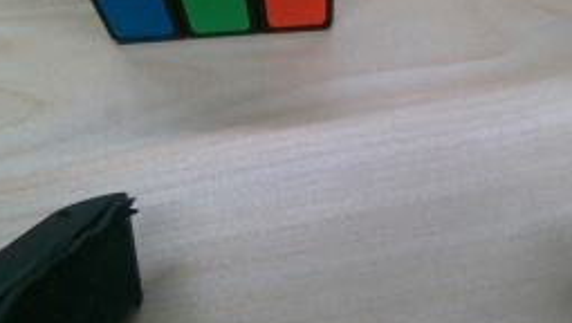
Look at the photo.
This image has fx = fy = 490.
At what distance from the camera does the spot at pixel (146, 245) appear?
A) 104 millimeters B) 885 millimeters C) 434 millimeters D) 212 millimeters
A) 104 millimeters

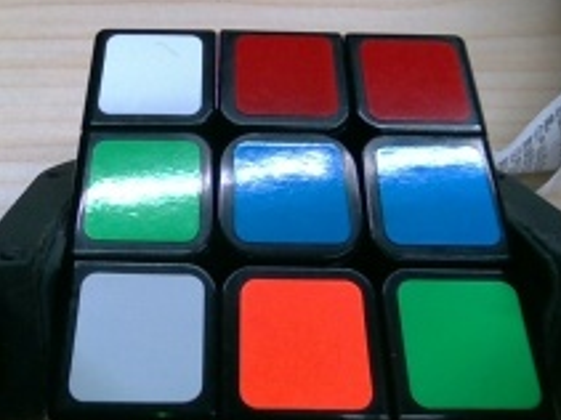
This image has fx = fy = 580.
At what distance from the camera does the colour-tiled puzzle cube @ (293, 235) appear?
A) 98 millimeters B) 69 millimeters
B) 69 millimeters

